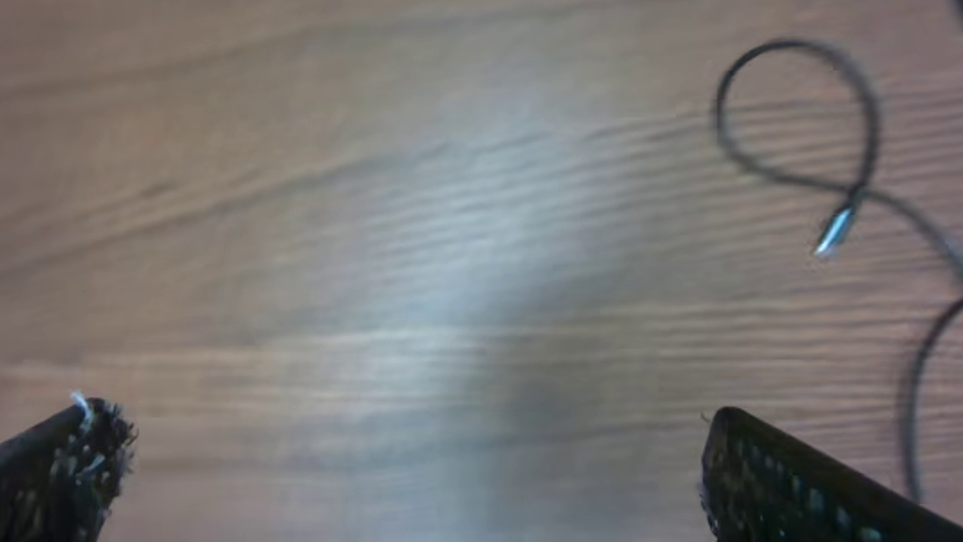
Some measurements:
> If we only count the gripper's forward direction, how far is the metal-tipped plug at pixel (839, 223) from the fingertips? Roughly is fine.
about 25 centimetres
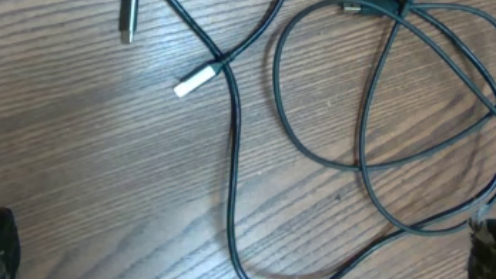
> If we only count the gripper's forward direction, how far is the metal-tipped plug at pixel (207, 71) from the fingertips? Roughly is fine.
about 20 centimetres
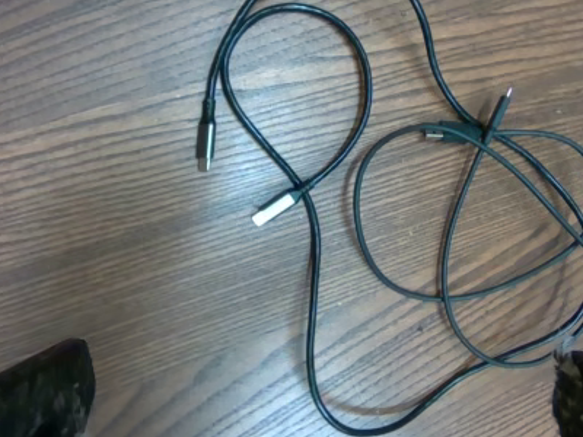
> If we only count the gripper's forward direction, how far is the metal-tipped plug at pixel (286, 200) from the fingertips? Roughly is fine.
about 20 centimetres
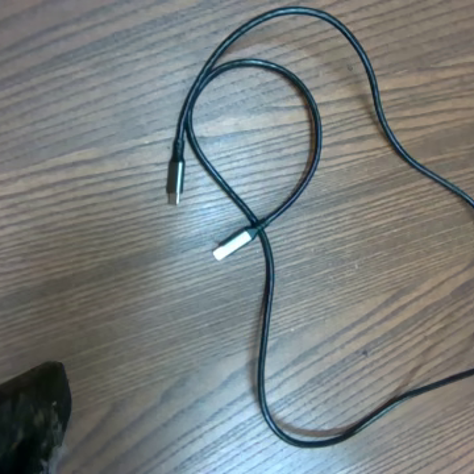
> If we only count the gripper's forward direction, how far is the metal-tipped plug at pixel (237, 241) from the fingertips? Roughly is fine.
about 20 centimetres
